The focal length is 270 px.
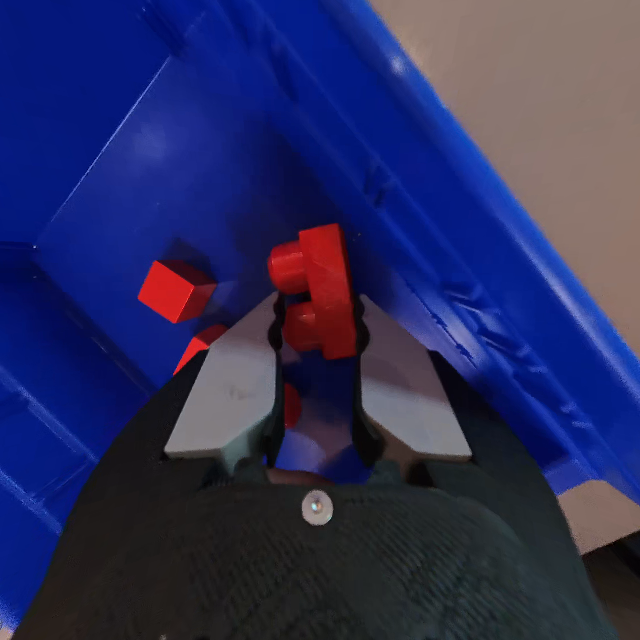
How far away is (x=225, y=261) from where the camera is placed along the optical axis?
16.3 cm

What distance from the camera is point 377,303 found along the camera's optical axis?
0.521 ft

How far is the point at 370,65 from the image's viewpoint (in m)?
0.051

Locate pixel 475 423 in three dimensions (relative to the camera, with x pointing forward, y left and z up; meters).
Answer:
(0.069, -0.040, -0.027)

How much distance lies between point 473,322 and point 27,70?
0.682ft

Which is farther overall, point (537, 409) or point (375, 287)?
point (375, 287)

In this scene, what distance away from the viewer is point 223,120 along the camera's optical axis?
146 mm

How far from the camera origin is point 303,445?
0.188 metres

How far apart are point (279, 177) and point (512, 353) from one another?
13.8 cm

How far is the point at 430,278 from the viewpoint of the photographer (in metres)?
0.109

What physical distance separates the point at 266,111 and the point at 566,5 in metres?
0.142

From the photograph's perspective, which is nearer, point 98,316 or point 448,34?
point 448,34

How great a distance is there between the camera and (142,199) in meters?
0.161

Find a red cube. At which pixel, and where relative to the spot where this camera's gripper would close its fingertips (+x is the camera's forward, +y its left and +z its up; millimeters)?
(173, 289), offset (-9, 78, 2)

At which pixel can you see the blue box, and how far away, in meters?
(450, 214), 0.064 meters

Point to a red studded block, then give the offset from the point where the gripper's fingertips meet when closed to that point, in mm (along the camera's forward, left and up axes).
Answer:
[325,294], offset (-27, -3, -2)

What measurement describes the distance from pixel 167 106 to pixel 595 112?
0.216m

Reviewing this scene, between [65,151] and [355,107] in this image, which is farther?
[65,151]

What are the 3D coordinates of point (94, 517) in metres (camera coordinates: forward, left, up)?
(0.052, 0.043, -0.038)

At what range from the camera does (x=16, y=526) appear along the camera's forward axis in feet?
0.380
